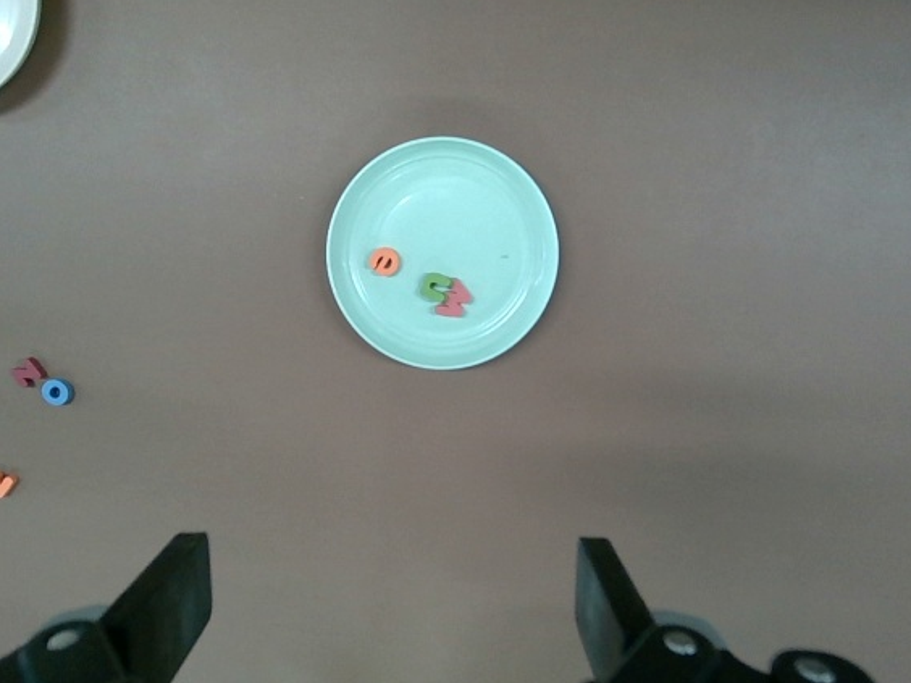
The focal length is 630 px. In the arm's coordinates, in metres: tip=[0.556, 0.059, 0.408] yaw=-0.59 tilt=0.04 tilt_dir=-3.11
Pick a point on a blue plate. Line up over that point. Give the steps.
Blue plate: at (462, 215)
Going straight down, the gripper lands at: (439, 326)
Error right in the image ≈ 0.022 m
Error up in the image ≈ 0.099 m
Image right, in the arm's axes = (cos(yaw), sin(yaw)) = (cos(-0.59), sin(-0.59)) = (0.831, -0.556)
Image up, in the arm's axes = (-sin(yaw), cos(yaw)) = (0.556, 0.831)
Move = error right × image right + error up × image up = 0.022 × (0.831, -0.556) + 0.099 × (0.556, 0.831) = (0.073, 0.070) m
Target = tip + move = (0.556, 0.059) + (0.073, 0.070) = (0.629, 0.129) m
Distance to move = √(0.073² + 0.070²) = 0.101 m
Lined up before the move (within 0.02 m)? 0.101 ≥ 0.02, so no
